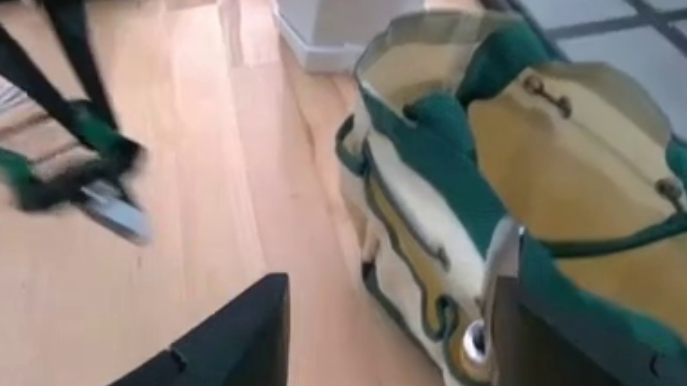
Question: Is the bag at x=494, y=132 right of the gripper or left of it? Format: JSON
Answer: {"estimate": "right"}

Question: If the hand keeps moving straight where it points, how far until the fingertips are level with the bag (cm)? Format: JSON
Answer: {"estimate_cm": 18.1}

